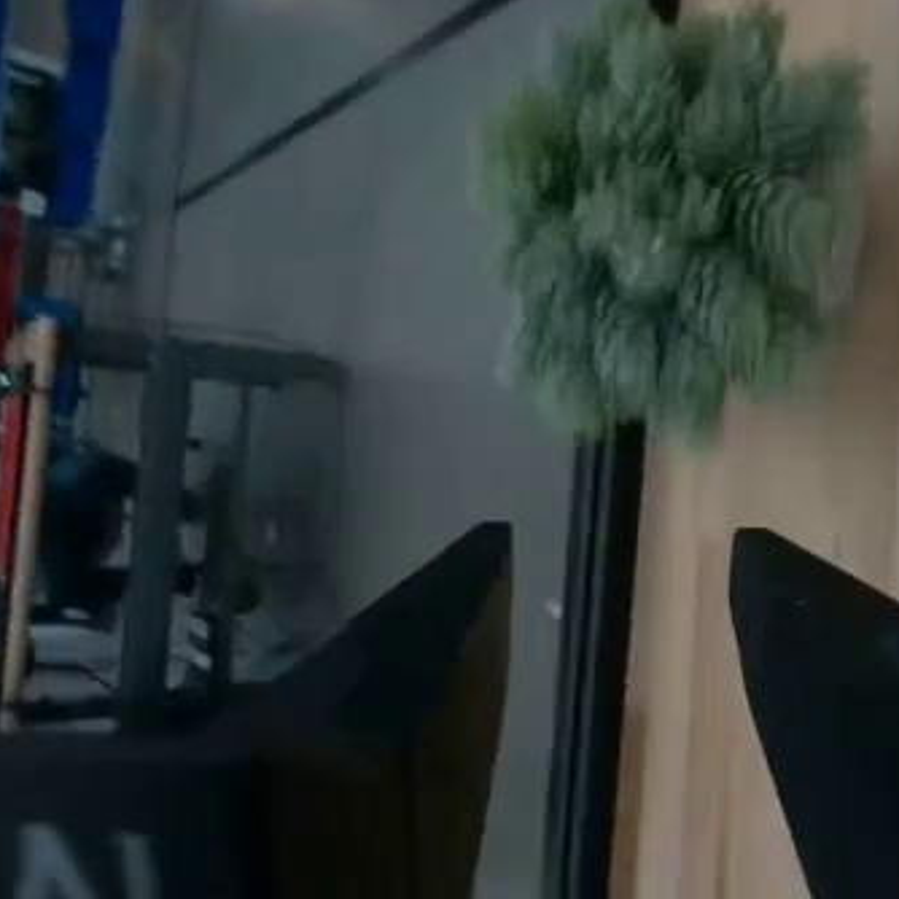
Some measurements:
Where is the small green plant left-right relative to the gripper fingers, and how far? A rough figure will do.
right 1 in
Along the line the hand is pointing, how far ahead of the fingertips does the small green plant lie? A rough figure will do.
6 in
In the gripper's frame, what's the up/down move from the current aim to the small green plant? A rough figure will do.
up 1 in
